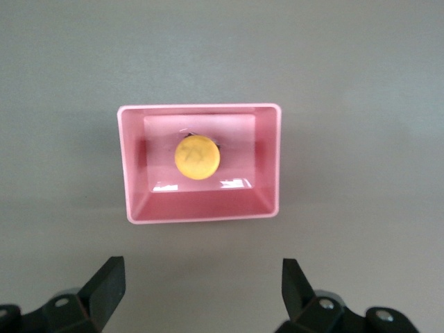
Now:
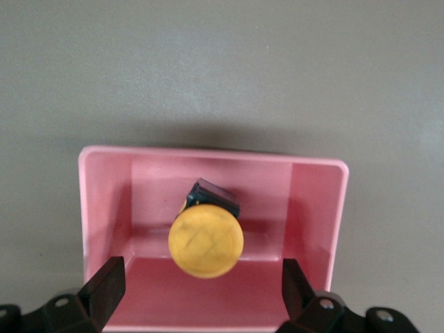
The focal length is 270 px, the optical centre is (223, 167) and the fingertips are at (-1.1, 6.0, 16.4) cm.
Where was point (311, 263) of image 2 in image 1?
[267, 184]
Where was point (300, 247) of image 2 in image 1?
[262, 175]
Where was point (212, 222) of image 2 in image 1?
[200, 144]
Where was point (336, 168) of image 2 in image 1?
[271, 108]
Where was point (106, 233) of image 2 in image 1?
[134, 168]
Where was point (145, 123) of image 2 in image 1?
[150, 97]
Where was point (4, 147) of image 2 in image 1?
[56, 121]
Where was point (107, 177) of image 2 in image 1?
[132, 129]
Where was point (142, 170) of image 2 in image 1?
[151, 129]
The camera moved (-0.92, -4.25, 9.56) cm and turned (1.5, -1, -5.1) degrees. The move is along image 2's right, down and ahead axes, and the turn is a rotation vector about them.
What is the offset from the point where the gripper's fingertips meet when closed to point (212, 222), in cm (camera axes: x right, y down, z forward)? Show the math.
Match in image 1: (200, 144)
Lens distortion: small
Corrected for the turn = (200, 144) rotated by (-1.5, 1, 5.1) degrees = (207, 149)
Shift in y = 149 − 222 = -73 px
Pixels from centre = 149 − 167 = -18 px
Depth = (focal length × move down − pixels from centre × move ahead) / shift = (270 × (-4.25) − (-18) × 9.56) / (-73) = (-1147.5 − (-172.08)) / (-73) = -975.42 / (-73) = 13.4 cm
Right of the camera = (x − centre x) × depth / focal length = (212 − 223) × 13.4 / 270 = -0.5 cm
Down from the camera = (y − centre y) × depth / focal length = (222 − 167) × 13.4 / 270 = 2.7 cm
From the fingertips = (right, down, depth) − fingertips = (-0.5, 2.7, 13.4) − (-1.1, 6.0, 16.4) = (0.6, -3.3, -3.0) cm
Between the fingers? no
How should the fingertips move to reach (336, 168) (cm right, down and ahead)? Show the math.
Match in image 1: (271, 108)
Lens distortion: small
Corrected for the turn = (271, 108) rotated by (-1.5, 1, 5.1) degrees = (280, 120)
Shift in x = 280 − 336 = -56 px
Pixels from centre = 280 − 223 = 57 px
Depth = (focal length × move right − pixels from centre × move ahead) / shift = (270 × (-0.92) − 57 × 9.56) / (-56) = (-248.4 − 544.92) / (-56) = -793.32 / (-56) = 14.2 cm
Right of the camera = (x − centre x) × depth / focal length = (336 − 223) × 14.2 / 270 = 5.9 cm
Down from the camera = (y − centre y) × depth / focal length = (168 − 167) × 14.2 / 270 = 0.1 cm
From the fingertips = (right, down, depth) − fingertips = (5.9, 0.1, 14.2) − (-1.1, 6.0, 16.4) = (7.0, -5.9, -2.2) cm
Between the fingers? no
